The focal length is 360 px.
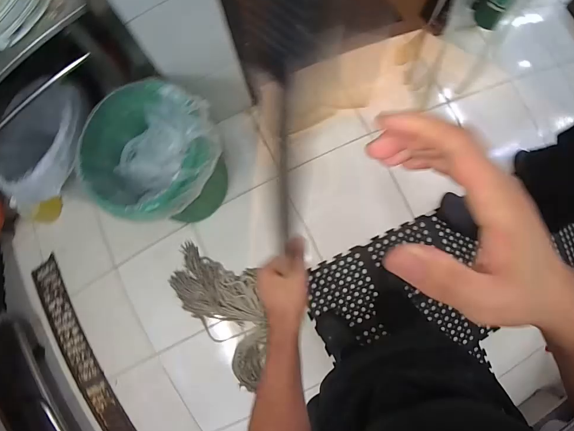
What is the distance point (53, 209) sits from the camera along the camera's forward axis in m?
1.463

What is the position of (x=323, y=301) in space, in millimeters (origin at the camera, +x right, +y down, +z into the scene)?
(136, 331, 1373)

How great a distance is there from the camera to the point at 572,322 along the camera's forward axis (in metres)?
0.176

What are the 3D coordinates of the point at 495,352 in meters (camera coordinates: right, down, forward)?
(0.859, 0.572, 1.253)

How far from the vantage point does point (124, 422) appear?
4.465ft

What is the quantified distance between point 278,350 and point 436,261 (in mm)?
389

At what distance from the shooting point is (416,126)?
0.179 meters

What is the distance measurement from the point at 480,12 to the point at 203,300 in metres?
1.649

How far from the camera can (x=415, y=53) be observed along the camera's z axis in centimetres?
138.0

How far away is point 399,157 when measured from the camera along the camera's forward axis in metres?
0.238

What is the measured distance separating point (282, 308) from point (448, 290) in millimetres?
382

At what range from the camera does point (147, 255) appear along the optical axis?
1410 millimetres

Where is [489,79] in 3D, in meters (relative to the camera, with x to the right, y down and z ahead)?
(0.896, -0.658, 1.398)

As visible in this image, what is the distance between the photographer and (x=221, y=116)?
54.05 inches

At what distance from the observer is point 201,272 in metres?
1.382

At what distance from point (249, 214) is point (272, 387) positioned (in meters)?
1.032
